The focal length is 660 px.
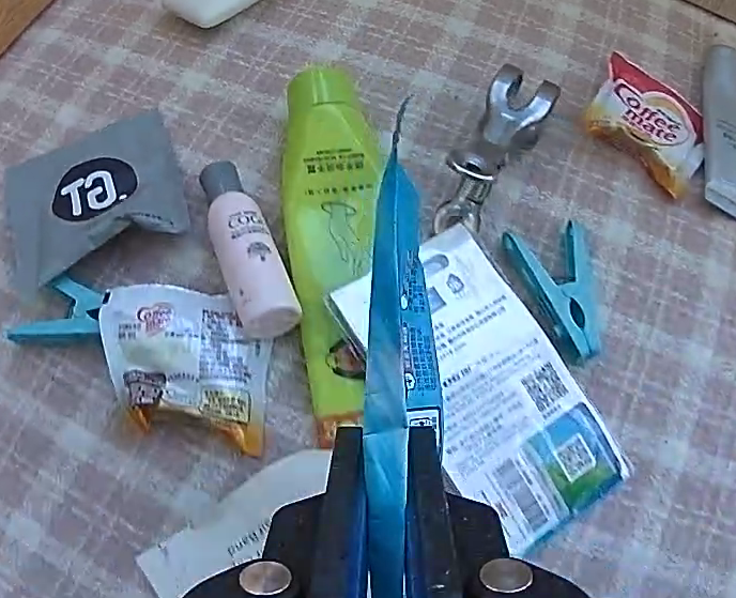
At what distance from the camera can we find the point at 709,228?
9.46 inches

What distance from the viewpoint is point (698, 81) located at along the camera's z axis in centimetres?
27.3

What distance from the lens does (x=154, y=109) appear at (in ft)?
0.84

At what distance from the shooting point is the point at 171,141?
25.1 centimetres

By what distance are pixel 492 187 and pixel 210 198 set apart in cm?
10.5

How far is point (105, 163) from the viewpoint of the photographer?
9.55 inches

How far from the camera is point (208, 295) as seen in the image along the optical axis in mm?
216

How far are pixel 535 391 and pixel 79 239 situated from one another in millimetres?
163

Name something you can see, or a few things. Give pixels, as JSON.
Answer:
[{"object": "flat blue foil sachet", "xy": [396, 320]}]

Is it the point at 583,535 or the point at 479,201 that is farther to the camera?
the point at 479,201

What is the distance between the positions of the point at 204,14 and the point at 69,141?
8.1 centimetres

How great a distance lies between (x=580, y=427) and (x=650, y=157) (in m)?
0.12

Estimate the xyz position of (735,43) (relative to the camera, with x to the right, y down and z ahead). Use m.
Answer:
(0.192, -0.133, 0.286)

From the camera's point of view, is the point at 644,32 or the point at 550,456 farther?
the point at 644,32

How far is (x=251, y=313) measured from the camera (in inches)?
7.98

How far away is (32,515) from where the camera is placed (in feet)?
0.62

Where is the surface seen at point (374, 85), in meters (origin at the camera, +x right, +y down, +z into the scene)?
(0.003, -0.089, 0.265)

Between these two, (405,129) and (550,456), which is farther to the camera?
(405,129)
